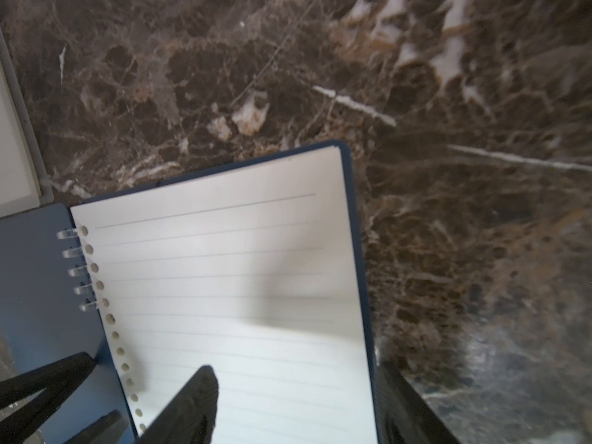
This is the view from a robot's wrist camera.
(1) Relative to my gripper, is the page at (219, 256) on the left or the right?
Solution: For the page at (219, 256), it's left.
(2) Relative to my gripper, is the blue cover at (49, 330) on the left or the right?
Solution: For the blue cover at (49, 330), it's left.
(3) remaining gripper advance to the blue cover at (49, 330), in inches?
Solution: The blue cover at (49, 330) is 2.7 inches ahead.
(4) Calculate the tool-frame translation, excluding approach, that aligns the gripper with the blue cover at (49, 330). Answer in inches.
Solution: Move 6.7 inches left and 2.0 inches down.
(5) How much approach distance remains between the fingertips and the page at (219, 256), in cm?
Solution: Around 3.5 centimeters forward.
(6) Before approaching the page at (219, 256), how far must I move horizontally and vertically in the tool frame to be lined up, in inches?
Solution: It's 1.3 inches left and 1.1 inches up.
